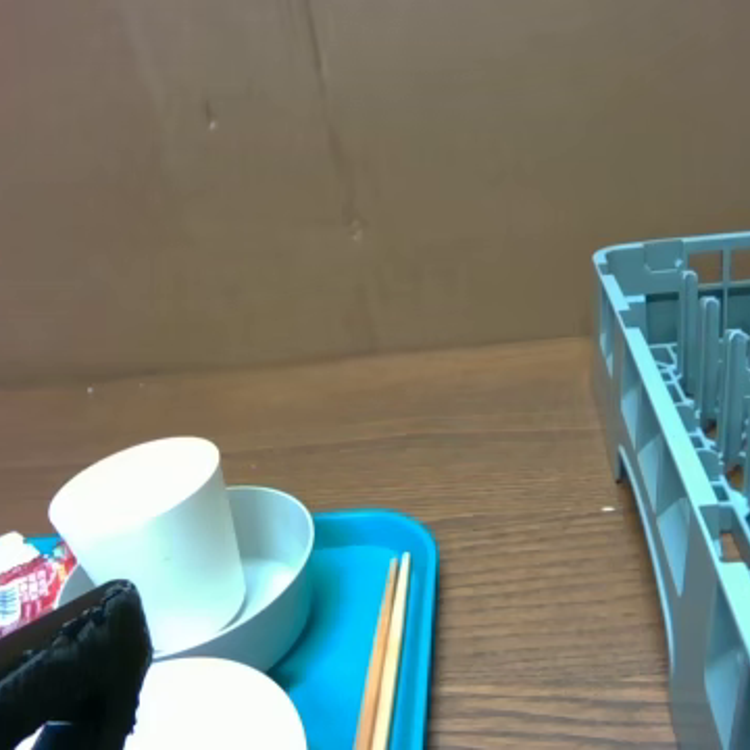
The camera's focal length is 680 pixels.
I'm aiming for the red printed snack wrapper: left or right from here? left
Give the depth of the red printed snack wrapper relative to the camera. Measure in cm. Roughly is fine. 36
